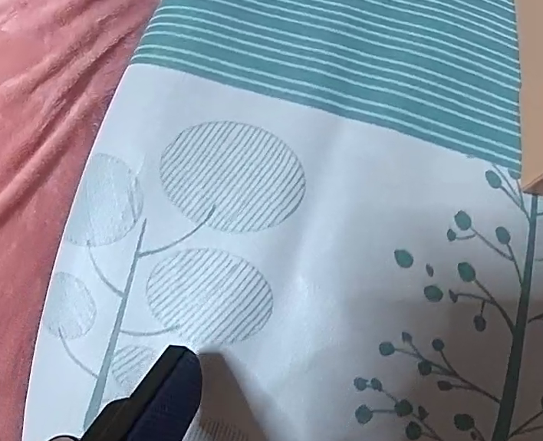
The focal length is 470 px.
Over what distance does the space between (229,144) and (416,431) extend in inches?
3.86

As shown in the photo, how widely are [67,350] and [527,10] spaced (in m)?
0.184

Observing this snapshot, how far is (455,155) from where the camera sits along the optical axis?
0.132 m

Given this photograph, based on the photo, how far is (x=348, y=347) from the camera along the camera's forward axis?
0.404 ft

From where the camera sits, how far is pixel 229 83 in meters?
0.144

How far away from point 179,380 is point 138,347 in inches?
1.11

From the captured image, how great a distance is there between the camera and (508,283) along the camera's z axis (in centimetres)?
12.2

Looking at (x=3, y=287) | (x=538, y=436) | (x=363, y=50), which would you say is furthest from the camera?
(x=3, y=287)

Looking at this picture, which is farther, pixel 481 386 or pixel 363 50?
pixel 363 50

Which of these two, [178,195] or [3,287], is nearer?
[178,195]

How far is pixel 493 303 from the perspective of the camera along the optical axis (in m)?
0.122

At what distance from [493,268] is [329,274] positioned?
0.047 meters

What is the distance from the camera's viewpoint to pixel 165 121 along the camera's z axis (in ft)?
0.469

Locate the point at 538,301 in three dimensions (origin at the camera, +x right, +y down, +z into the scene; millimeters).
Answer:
(77, 24, 119)

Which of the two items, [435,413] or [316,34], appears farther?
[316,34]

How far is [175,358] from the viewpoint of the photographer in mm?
109

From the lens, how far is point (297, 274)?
12.9cm

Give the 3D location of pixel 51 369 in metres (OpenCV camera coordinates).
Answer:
(-0.070, 0.044, 0.129)

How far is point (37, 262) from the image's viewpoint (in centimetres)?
31.6

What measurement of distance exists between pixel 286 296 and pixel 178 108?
6.7 centimetres

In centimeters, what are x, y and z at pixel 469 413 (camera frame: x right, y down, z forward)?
(5.3, 5.5, 11.5)

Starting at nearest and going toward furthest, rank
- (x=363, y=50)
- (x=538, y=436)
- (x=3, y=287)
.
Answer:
(x=538, y=436) < (x=363, y=50) < (x=3, y=287)

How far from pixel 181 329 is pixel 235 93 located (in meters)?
0.072
